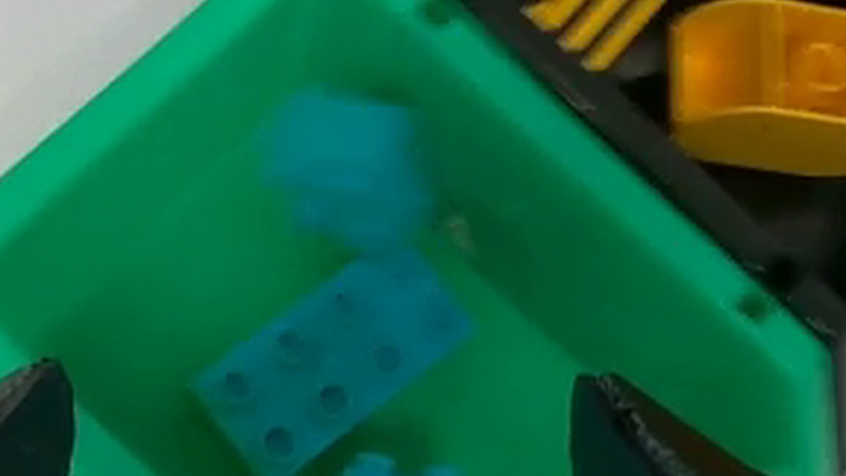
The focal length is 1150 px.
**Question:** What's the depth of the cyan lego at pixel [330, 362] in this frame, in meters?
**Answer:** About 0.273 meters.

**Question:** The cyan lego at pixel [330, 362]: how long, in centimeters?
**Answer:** 6.2 centimeters, roughly.

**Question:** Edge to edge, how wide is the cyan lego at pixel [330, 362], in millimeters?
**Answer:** Maybe 31 millimeters.

